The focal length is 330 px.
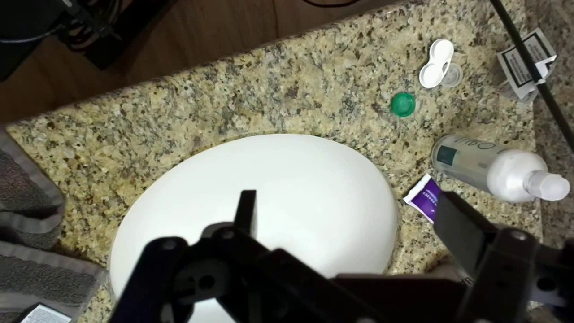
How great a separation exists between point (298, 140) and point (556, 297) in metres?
0.325

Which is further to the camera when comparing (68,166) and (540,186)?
(68,166)

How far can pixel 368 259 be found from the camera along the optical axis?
494 millimetres

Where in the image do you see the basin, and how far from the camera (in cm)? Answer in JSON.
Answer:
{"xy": [287, 179], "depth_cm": 43.3}

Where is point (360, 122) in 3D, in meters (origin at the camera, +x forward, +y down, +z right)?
(0.431, -0.053, 0.095)

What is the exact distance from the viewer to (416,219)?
0.488 metres

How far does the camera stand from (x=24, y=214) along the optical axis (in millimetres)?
369

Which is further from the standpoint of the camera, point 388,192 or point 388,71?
point 388,192

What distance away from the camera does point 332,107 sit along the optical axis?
1.374 ft

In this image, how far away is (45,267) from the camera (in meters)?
0.376

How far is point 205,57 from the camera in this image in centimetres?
111.5

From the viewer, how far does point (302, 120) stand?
1.363 feet

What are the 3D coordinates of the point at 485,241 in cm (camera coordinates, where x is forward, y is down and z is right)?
(12.5, 3.0, 7.5)

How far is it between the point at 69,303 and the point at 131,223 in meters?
0.121

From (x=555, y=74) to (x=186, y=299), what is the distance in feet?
1.707

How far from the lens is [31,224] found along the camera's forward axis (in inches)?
14.26

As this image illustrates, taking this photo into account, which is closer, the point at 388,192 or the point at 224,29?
the point at 388,192

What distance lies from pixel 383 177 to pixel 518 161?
0.516ft
